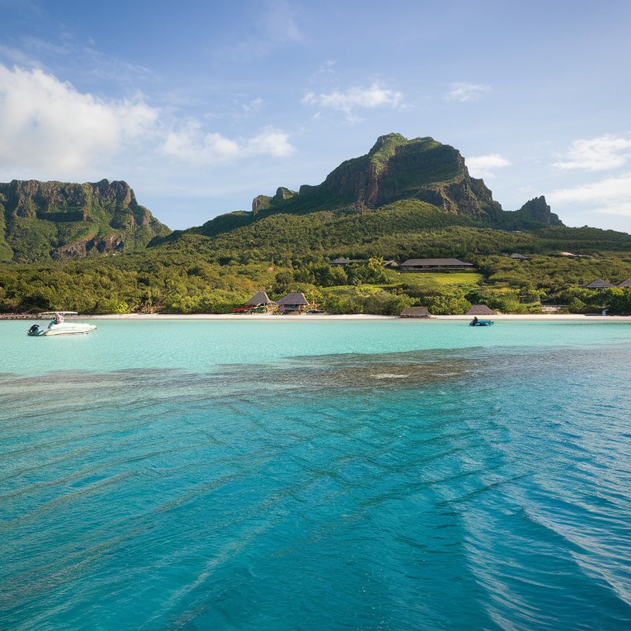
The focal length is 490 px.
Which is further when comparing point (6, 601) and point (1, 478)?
point (1, 478)

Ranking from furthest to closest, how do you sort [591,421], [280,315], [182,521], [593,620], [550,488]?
[280,315] → [591,421] → [550,488] → [182,521] → [593,620]

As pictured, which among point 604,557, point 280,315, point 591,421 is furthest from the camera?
point 280,315

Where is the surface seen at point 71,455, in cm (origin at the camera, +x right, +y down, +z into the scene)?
(-494, 285, 993)

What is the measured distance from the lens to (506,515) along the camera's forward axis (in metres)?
7.18

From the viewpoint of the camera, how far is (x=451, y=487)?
8.30 metres

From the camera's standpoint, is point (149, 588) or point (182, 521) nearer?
point (149, 588)

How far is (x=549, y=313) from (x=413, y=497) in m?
67.1

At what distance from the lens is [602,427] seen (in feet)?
39.8

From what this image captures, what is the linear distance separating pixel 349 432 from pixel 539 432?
14.9 feet

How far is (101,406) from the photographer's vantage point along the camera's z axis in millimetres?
14736

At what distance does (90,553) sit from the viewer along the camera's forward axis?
605 cm

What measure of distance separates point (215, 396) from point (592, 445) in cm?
1092

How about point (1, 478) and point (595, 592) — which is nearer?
point (595, 592)

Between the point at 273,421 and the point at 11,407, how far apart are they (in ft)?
26.6

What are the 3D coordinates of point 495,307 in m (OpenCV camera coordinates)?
(24.79, -1.07, 68.32)

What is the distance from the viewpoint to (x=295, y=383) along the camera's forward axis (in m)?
18.9

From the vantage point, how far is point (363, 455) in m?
10.0

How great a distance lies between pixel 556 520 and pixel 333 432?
18.6ft

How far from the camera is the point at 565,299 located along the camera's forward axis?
71077 mm

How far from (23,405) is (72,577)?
11.1 metres

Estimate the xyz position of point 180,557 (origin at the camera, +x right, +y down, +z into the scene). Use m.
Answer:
(-1.64, 2.94, 5.97)

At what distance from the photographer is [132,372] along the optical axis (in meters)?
21.9
